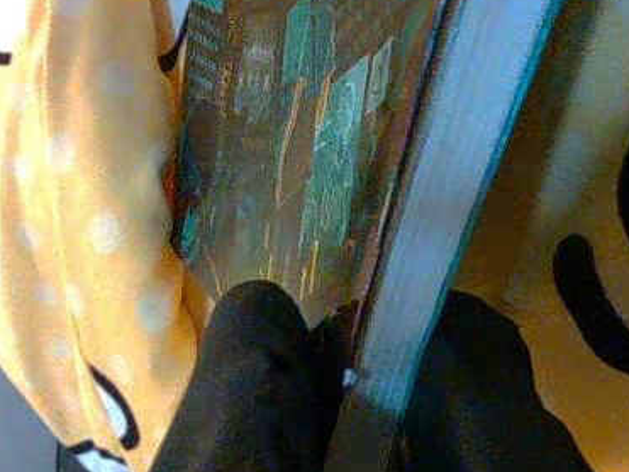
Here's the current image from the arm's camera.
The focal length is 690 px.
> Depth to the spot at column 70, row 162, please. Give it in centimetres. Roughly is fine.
19 cm.
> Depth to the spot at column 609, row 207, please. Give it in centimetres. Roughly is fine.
10 cm.
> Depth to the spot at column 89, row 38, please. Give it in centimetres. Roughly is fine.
20 cm.
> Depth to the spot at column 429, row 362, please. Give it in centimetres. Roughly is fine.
7 cm.
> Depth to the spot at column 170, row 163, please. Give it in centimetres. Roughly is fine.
21 cm.
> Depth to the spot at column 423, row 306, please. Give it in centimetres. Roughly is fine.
7 cm.
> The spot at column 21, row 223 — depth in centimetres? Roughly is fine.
26 cm.
